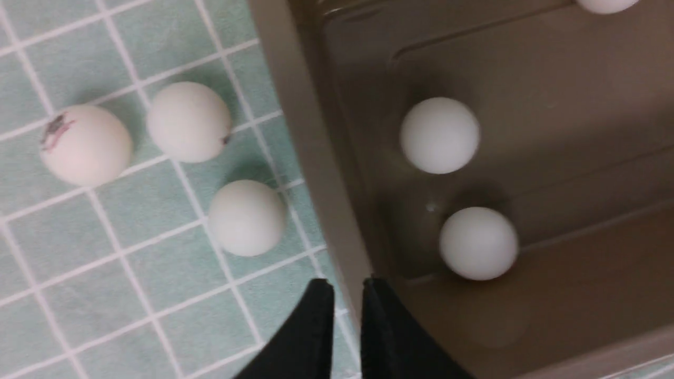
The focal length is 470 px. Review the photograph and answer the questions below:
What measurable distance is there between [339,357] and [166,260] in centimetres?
11.2

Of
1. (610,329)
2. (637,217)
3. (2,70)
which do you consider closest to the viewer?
(610,329)

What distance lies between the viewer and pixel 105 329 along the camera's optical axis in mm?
260

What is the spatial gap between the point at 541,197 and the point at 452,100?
0.08 metres

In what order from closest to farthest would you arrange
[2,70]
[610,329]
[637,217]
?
[610,329]
[2,70]
[637,217]

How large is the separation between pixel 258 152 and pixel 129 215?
0.08 meters

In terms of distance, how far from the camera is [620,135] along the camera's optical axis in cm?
28.0

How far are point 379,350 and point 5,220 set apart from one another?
24.3cm

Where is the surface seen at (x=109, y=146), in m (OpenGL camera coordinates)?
(-0.113, 0.024, -0.234)

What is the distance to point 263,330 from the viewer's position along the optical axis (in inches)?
10.61

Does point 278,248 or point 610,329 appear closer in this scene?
point 610,329

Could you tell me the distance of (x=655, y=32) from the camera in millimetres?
279

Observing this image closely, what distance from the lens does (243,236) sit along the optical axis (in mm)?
231

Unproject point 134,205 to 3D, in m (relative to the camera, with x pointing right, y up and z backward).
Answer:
(-0.110, -0.005, -0.256)

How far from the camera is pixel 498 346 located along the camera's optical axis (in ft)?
0.69

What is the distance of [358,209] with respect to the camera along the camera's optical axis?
0.658 ft

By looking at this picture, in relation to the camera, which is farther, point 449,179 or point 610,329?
point 449,179

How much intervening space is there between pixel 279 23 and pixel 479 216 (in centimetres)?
15.0

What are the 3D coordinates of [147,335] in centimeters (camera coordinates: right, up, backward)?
(-10.5, -7.7, -26.3)

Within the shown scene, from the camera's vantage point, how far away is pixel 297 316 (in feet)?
0.31

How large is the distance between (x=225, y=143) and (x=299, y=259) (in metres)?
0.08

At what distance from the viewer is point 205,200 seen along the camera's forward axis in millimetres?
260
